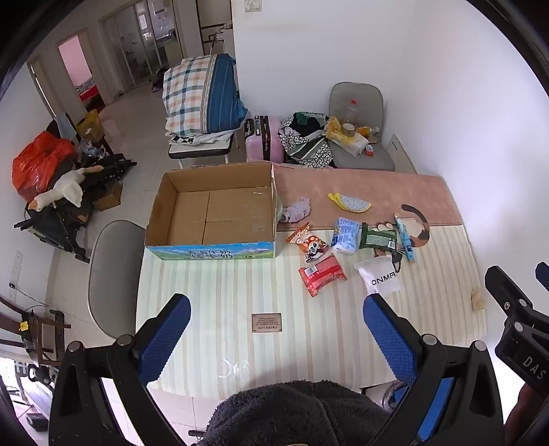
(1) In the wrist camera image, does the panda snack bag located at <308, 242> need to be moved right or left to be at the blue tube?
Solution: Right
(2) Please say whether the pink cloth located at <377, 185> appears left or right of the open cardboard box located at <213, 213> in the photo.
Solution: Right
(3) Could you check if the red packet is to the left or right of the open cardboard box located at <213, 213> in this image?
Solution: Right
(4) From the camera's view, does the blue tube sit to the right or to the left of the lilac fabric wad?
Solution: Right
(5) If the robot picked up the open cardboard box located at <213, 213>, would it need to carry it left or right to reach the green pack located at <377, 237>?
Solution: Right
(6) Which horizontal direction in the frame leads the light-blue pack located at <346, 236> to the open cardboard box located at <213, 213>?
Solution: Left
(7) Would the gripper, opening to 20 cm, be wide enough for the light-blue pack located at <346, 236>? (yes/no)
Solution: Yes
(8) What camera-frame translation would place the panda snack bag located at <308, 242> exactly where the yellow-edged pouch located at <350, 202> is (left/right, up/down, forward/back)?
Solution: Right 14.2 cm; up 11.5 cm; forward 6.4 cm
